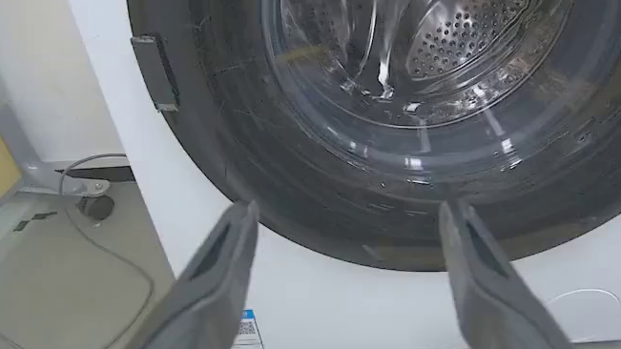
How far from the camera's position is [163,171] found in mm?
481

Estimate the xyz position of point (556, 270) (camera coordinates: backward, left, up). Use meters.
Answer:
(-0.525, -0.292, -0.115)

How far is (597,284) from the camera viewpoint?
0.533 meters

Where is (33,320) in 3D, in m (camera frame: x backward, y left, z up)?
(-0.840, 0.482, -0.256)

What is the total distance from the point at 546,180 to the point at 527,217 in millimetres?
41

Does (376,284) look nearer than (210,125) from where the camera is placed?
No

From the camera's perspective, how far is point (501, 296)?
0.069 metres

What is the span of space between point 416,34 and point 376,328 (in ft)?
1.235

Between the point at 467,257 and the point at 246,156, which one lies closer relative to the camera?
the point at 467,257

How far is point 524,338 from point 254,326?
585 millimetres

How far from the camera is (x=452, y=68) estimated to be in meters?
0.452

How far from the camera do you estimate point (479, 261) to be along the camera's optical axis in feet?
0.255

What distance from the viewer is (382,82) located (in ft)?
1.516

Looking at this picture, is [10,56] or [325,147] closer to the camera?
[325,147]

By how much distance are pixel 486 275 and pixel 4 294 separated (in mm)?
1054

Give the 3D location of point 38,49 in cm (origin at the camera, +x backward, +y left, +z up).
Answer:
(-98.7, 54.8, 25.3)

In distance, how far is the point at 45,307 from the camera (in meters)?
0.863

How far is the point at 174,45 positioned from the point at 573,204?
1.261ft

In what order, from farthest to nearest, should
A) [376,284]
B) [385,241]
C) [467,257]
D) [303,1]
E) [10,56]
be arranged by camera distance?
[10,56] > [376,284] > [385,241] > [303,1] > [467,257]

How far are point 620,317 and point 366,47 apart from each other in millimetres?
487

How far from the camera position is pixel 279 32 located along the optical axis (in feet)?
1.365

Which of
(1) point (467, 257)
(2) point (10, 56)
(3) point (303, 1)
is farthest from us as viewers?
(2) point (10, 56)

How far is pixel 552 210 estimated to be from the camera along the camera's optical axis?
43.0 cm
